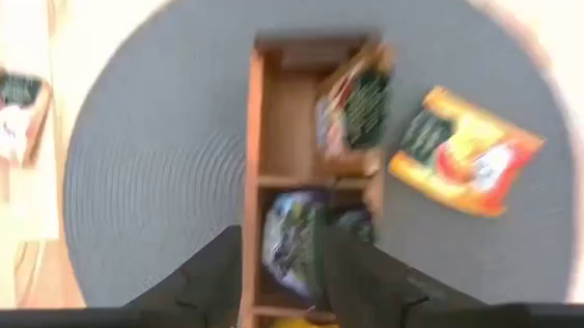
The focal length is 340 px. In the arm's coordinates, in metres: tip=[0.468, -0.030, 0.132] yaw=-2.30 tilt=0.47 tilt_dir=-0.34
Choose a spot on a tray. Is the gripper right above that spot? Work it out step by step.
Tray: pixel (251, 201)
Spot straight below the gripper: (300, 226)
Error right in the image ≈ -0.030 m
Error up in the image ≈ 0.014 m
Image right, in the arm's axes = (cos(yaw), sin(yaw)) = (cos(-2.30), sin(-2.30)) = (-0.666, -0.746)
Image up, in the arm's axes = (-sin(yaw), cos(yaw)) = (0.746, -0.666)
Move = error right × image right + error up × image up = -0.030 × (-0.666, -0.746) + 0.014 × (0.746, -0.666) = (0.030, 0.013) m
Target = tip + move = (0.468, -0.030) + (0.030, 0.013) = (0.498, -0.017) m
Length of the move = √(0.030² + 0.013²) = 0.033 m
Lined up (within 0.02 m)? 0.033 ≥ 0.02, so no
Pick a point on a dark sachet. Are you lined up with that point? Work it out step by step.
Dark sachet: pixel (296, 243)
Spot straight below the gripper: (300, 226)
Error right in the image ≈ -0.003 m
Error up in the image ≈ -0.010 m
Image right, in the arm's axes = (cos(yaw), sin(yaw)) = (cos(-2.30), sin(-2.30)) = (-0.666, -0.746)
Image up, in the arm's axes = (-sin(yaw), cos(yaw)) = (0.746, -0.666)
Move = error right × image right + error up × image up = -0.003 × (-0.666, -0.746) + (-0.010) × (0.746, -0.666) = (-0.005, 0.009) m
Target = tip + move = (0.468, -0.030) + (-0.005, 0.009) = (0.463, -0.021) m
Length of the move = √((-0.005)² + 0.009²) = 0.010 m
Lined up (within 0.02 m)? 0.010 < 0.02, so yes
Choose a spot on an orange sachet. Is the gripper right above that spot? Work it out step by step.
Orange sachet: pixel (463, 149)
Spot straight below the gripper: (300, 226)
Error right in the image ≈ 0.104 m
Error up in the image ≈ 0.049 m
Image right, in the arm's axes = (cos(yaw), sin(yaw)) = (cos(-2.30), sin(-2.30)) = (-0.666, -0.746)
Image up, in the arm's axes = (-sin(yaw), cos(yaw)) = (0.746, -0.666)
Move = error right × image right + error up × image up = 0.104 × (-0.666, -0.746) + 0.049 × (0.746, -0.666) = (-0.033, -0.110) m
Target = tip + move = (0.468, -0.030) + (-0.033, -0.110) = (0.435, -0.140) m
Length of the move = √((-0.033)² + (-0.110)²) = 0.115 m
Lined up (within 0.02 m)? 0.115 ≥ 0.02, so no
